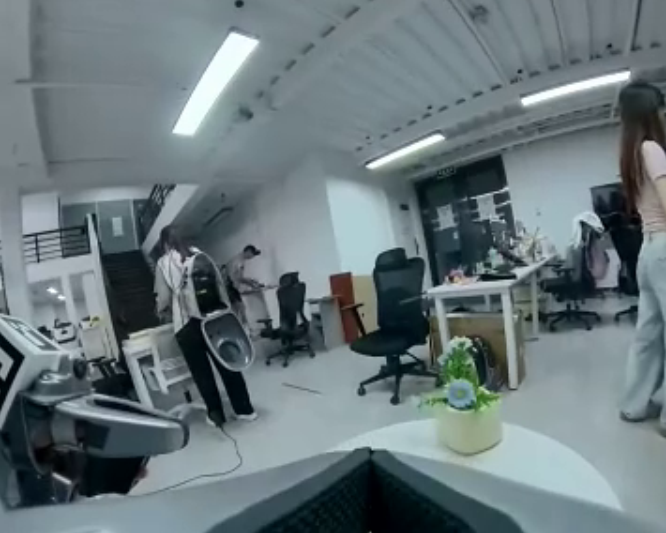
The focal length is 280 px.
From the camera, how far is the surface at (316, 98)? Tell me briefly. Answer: The scene depth at the surface at (316, 98) is 286cm.
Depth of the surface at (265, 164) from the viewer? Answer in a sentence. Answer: Seen from the camera, the surface at (265, 164) lies at a depth of 420cm.
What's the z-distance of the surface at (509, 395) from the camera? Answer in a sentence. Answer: Along the camera's viewing axis, the surface at (509, 395) is 151cm out.
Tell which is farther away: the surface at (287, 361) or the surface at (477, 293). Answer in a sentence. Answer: Comparing the surface at (287, 361) with the surface at (477, 293), the object at greater depth is the surface at (287, 361).
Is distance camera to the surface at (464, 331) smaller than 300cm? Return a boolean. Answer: true
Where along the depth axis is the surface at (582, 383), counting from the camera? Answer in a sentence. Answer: The z-distance from the camera to the surface at (582, 383) is 133cm.
